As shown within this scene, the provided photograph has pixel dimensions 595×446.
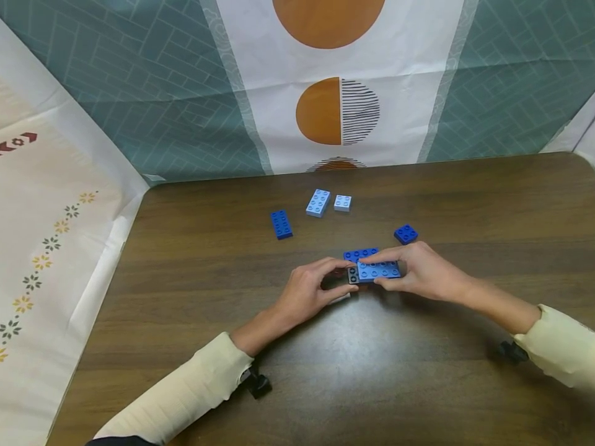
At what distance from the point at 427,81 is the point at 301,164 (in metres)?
0.30

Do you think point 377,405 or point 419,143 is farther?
point 419,143

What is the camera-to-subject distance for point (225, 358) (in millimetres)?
402

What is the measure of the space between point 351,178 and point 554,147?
43.9cm

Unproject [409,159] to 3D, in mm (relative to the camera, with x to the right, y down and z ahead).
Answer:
(251, -157, 634)

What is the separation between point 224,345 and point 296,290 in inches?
5.08

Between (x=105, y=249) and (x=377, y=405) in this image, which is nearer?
(x=377, y=405)

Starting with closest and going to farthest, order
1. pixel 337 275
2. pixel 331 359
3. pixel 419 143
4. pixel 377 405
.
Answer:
pixel 377 405 → pixel 331 359 → pixel 337 275 → pixel 419 143

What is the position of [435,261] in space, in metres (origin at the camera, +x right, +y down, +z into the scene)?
(0.185, 0.057, 0.379)

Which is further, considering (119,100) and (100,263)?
(100,263)

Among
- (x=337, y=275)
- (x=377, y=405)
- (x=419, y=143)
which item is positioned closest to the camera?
(x=377, y=405)

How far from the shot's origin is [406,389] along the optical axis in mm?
421

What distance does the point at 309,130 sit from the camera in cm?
56.4

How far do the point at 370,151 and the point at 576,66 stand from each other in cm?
36.0

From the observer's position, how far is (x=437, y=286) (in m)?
0.37

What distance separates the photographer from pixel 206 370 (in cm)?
39.5

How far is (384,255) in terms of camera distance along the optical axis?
1.366 feet

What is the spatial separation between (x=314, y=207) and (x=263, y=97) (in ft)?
0.80

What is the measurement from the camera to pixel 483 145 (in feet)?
1.96

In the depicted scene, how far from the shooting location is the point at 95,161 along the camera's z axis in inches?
22.96

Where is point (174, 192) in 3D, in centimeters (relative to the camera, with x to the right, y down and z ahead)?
(-29.3, -8.1, 72.7)

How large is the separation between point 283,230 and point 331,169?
212 millimetres

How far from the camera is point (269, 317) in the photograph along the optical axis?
44.5 centimetres
